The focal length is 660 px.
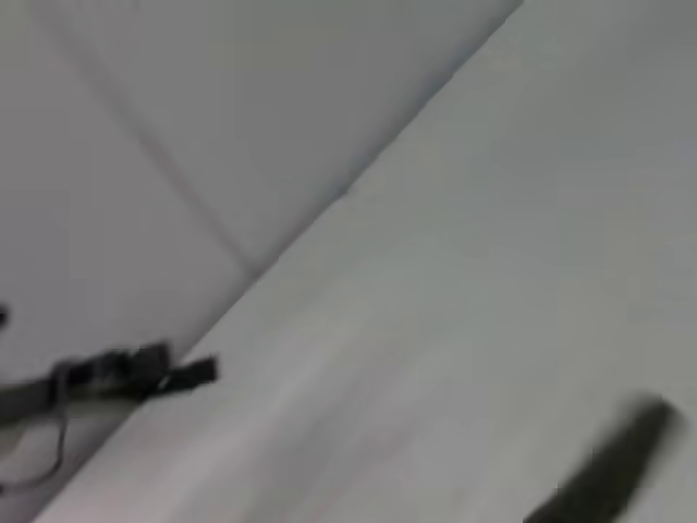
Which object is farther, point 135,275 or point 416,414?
point 135,275

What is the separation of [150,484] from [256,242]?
334 millimetres

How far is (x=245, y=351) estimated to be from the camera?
2.319 ft

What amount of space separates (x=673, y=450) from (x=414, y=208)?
0.409 metres

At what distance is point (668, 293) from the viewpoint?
1.488 feet

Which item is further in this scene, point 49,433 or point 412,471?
point 49,433

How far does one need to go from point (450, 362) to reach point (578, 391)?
0.368 ft

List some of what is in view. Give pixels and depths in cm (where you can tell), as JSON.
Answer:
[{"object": "black cable", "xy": [62, 425]}, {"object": "shirt", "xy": [359, 360], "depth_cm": 58.8}]

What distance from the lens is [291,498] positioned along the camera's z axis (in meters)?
0.514

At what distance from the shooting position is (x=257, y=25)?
31.27 inches

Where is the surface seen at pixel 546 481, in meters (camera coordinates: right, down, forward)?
(0.115, 0.131, 0.401)

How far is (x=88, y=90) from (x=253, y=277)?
0.933 feet

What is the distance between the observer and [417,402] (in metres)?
0.510

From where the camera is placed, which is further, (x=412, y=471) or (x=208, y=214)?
(x=208, y=214)

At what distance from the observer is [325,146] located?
88.1 centimetres

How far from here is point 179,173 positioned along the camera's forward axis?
0.783 meters

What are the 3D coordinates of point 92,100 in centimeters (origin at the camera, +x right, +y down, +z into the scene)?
(-28.2, -17.5, 71.5)

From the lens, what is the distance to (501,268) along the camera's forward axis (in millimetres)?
571
